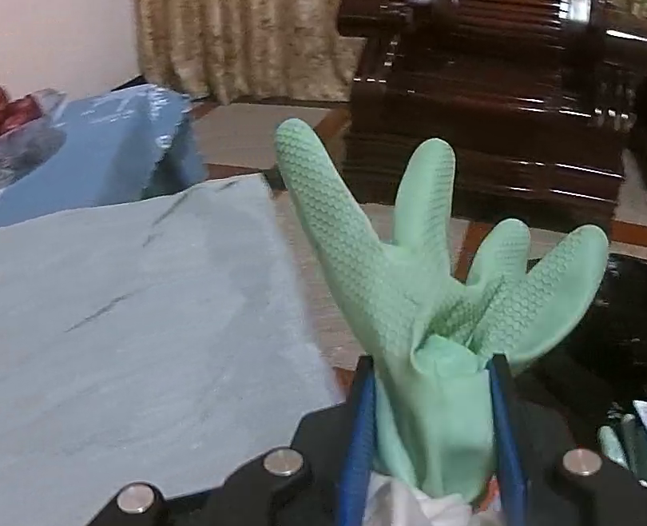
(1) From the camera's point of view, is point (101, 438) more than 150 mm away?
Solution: yes
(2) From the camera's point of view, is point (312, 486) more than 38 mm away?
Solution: yes
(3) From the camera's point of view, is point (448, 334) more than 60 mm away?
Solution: yes
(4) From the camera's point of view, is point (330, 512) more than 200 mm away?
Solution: no
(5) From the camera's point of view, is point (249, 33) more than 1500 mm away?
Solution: yes
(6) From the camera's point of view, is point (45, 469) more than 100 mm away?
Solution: yes
